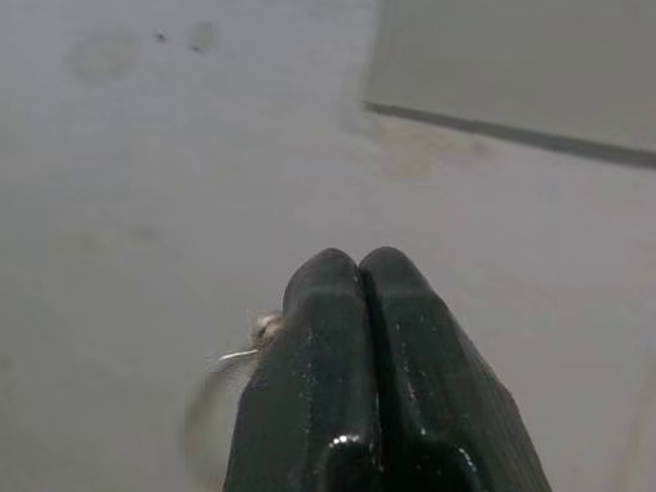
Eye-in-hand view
For the spot at (391, 111) versus the spot at (100, 184), closer to the camera is the spot at (391, 111).
From where the picture was taken, the spot at (473, 364) is about 67 mm away.
Of the spot at (581, 218) and the spot at (302, 386), the shallower in depth is the spot at (302, 386).
The range from the camera to the spot at (336, 44) is 385 mm.
From where the picture was taken, the spot at (475, 47) is about 360 mm away.
Straight-line distance, the spot at (581, 218) to the spot at (473, 364): 359 mm.
Taking depth into account, the spot at (302, 386) and the spot at (475, 47) are 351 mm apart.
